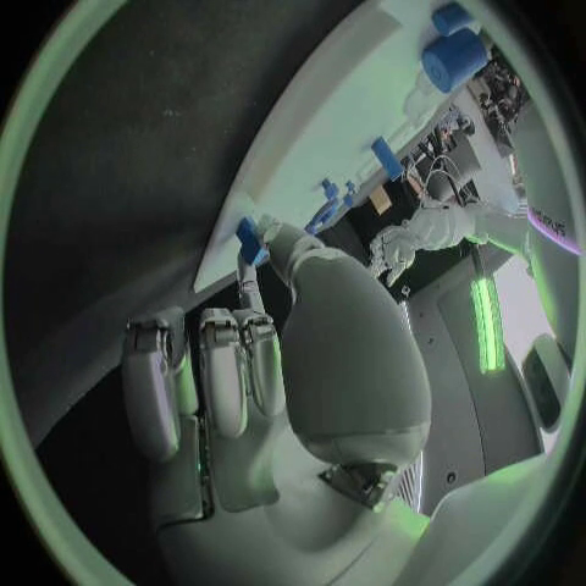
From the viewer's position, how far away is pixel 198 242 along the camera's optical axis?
4.33 inches

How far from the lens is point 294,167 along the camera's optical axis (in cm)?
8.7

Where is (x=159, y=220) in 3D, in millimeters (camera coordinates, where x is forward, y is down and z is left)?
(67, -30, 68)

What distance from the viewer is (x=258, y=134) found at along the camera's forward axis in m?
0.07

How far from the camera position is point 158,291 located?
0.364ft

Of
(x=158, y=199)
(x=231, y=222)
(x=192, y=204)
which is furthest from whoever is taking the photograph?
(x=231, y=222)

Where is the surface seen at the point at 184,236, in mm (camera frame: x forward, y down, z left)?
(93, -30, 69)

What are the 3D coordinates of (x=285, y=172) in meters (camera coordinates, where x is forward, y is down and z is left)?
(0.084, -0.055, 0.002)

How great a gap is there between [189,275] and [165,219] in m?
0.07

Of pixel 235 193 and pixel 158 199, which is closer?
pixel 158 199

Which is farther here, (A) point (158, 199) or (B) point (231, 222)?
(B) point (231, 222)

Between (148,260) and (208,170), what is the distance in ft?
0.19

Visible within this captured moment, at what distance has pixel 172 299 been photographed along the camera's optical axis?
0.14 meters

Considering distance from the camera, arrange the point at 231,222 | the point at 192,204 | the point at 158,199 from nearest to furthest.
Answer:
the point at 158,199
the point at 192,204
the point at 231,222

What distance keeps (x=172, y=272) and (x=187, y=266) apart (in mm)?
14

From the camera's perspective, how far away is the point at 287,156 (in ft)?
0.24

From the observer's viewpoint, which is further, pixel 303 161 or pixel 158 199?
pixel 303 161

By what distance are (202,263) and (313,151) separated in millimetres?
112

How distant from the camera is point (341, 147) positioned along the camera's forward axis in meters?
0.10

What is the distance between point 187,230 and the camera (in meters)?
0.09

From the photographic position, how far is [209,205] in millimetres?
90

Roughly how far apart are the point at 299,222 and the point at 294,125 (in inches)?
7.12

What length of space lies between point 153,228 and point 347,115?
0.12 metres
